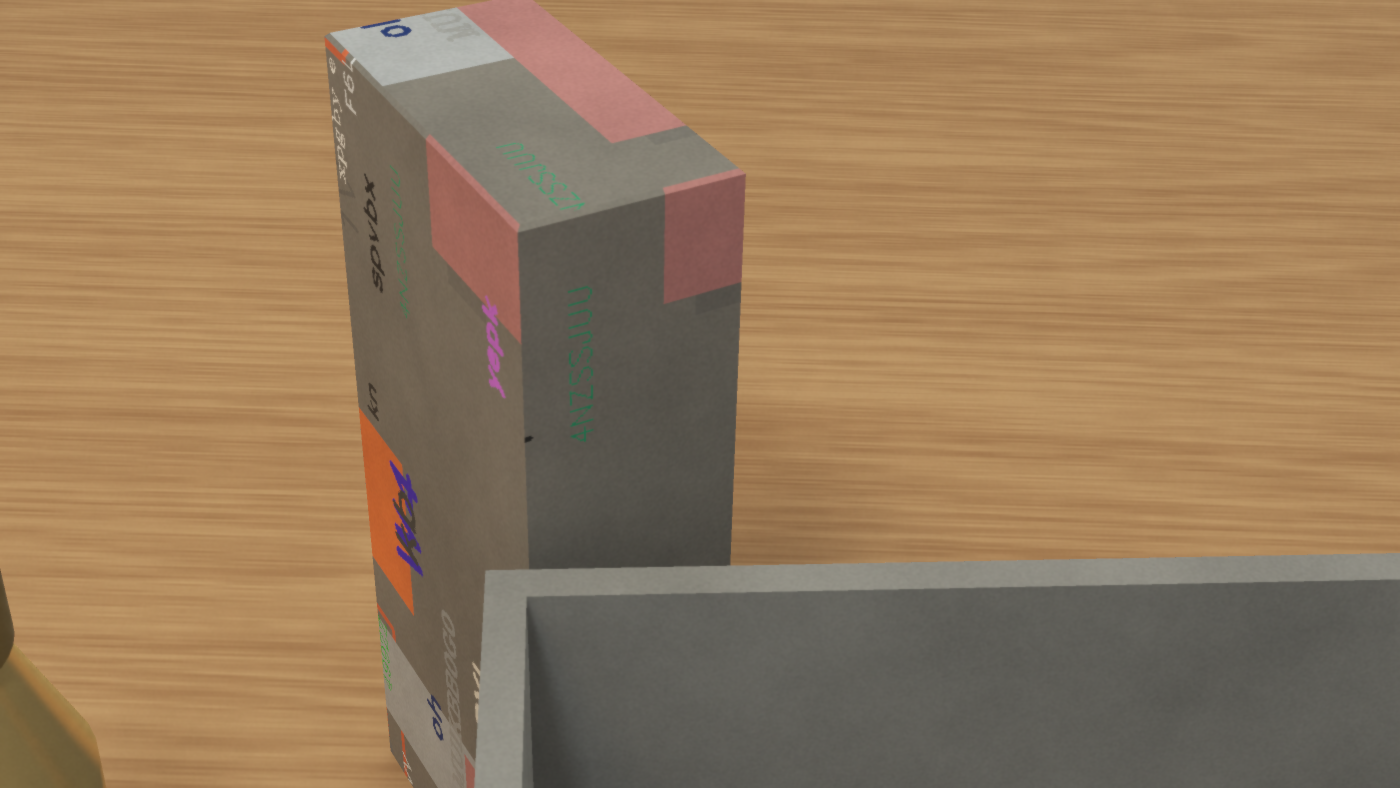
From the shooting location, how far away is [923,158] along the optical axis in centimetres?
70.9

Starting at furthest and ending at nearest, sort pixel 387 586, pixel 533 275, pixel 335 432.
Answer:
pixel 335 432 > pixel 387 586 > pixel 533 275

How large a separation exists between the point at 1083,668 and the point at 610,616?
3.23 inches

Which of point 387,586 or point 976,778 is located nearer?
point 976,778

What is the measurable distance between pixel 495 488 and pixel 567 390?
30mm

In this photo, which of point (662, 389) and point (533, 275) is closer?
point (533, 275)

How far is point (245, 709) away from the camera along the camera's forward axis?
46.9 centimetres

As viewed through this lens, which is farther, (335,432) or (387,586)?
(335,432)

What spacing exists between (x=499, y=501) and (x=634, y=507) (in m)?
0.02

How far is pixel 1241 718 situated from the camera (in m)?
0.35

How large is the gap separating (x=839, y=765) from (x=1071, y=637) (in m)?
0.05

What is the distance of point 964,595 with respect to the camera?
327mm

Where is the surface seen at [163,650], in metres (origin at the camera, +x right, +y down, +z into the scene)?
(-0.132, 0.063, 0.486)

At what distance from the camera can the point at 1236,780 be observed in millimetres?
356

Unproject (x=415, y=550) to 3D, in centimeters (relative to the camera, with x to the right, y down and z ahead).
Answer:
(-5.7, 3.1, 39.5)

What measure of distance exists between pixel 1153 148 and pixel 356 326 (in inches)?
16.19

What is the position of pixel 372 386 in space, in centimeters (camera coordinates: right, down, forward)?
(-6.5, -0.1, 39.0)

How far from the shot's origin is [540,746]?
341 mm

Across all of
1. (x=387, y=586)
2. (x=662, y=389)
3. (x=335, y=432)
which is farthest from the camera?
(x=335, y=432)

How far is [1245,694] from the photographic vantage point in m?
0.34

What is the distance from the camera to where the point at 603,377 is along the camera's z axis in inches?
12.75

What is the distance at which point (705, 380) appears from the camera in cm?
33.6

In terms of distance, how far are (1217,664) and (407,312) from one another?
15.6 centimetres
